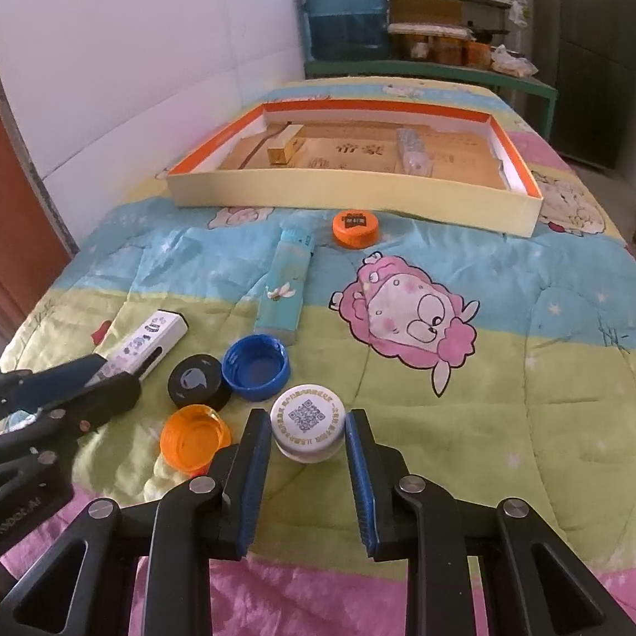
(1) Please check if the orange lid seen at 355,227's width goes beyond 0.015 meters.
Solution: Yes
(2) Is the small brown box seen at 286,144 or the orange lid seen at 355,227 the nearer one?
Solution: The orange lid
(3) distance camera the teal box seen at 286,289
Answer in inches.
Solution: 7.2 inches
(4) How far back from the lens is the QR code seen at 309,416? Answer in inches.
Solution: 5.0 inches
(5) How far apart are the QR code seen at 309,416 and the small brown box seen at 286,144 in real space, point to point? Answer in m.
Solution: 0.267 meters
